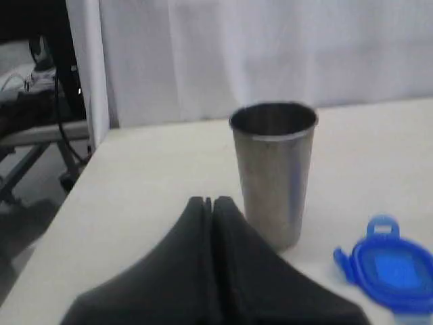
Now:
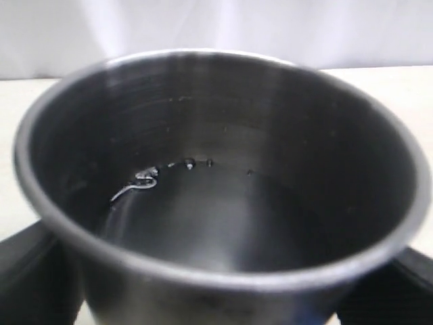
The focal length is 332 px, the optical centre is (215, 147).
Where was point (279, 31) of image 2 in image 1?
[349, 79]
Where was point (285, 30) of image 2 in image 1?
[354, 79]
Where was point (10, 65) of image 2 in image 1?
[191, 115]
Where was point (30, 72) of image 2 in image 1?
[200, 118]
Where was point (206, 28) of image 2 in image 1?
[298, 83]
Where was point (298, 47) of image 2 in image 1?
[365, 88]
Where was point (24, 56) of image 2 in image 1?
[197, 110]
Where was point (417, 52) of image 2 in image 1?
out of view
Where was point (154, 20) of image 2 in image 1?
[266, 83]
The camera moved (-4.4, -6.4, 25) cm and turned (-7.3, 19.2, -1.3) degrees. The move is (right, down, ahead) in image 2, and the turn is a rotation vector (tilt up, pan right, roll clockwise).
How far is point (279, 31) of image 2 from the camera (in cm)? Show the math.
Same point in image 1: (349, 79)
Lens distortion: small
With the camera's turn undone = (349, 79) rotated by (7.3, -19.2, 1.3) degrees = (235, 42)
Parallax in x = 235 - 279 = -44 px
Pixels from centre = 235 - 215 = 20 px
Depth = (focal length × move right - pixels from centre × move ahead) / parallax = (332 × (-4.4) - 20 × 25) / (-44) = (-1460.8 - 500) / (-44) = -1960.8 / (-44) = 44.6 cm
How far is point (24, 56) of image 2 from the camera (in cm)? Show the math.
Same point in image 1: (197, 110)
Lens distortion: small
With the camera's turn undone = (197, 110) rotated by (7.3, -19.2, 1.3) degrees = (78, 59)
Parallax in x = 78 - 24 = 54 px
Pixels from centre = 78 - 215 = -137 px
Depth = (focal length × move right - pixels from centre × move ahead) / parallax = (332 × (-4.4) - (-137) × 25) / 54 = (-1460.8 - (-3425)) / 54 = 1964.2 / 54 = 36.4 cm
